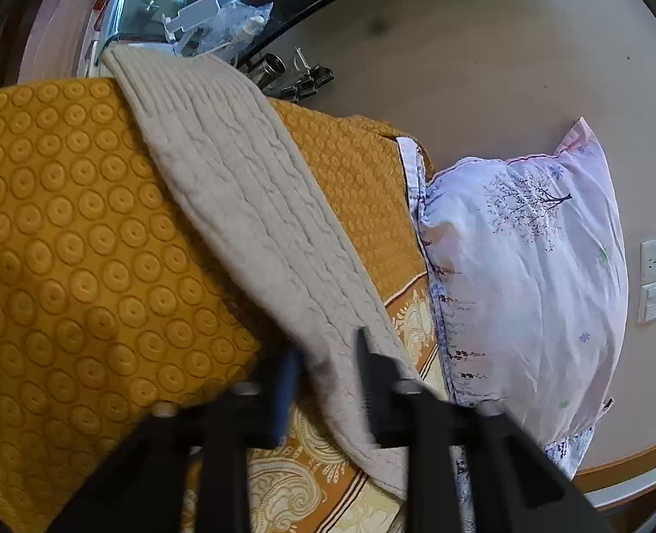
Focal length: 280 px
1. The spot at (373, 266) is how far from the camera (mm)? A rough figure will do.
220 millimeters
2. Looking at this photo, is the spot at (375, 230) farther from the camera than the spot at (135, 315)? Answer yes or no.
Yes
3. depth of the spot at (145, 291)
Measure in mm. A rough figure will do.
80 millimeters
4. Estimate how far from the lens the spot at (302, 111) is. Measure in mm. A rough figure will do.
180 millimeters
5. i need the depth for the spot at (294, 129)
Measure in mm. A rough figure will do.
168 millimeters
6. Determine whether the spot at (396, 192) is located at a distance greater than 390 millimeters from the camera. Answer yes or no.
No
